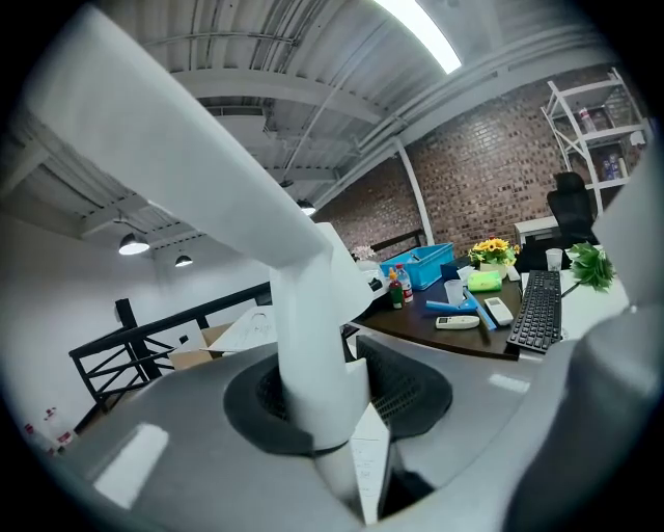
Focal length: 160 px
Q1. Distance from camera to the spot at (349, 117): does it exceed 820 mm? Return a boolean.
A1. true

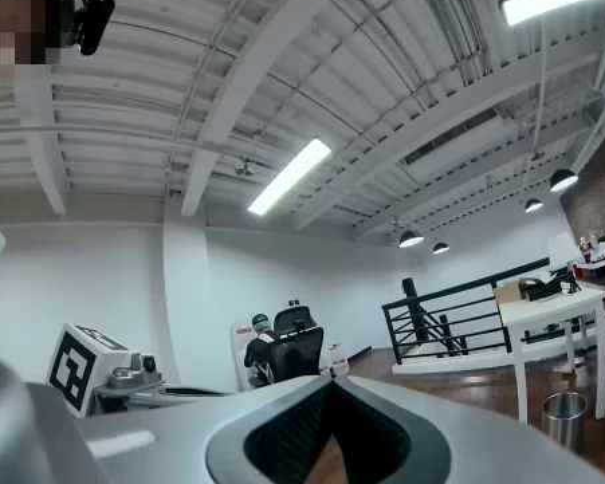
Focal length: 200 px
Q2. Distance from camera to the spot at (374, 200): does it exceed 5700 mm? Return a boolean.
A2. false

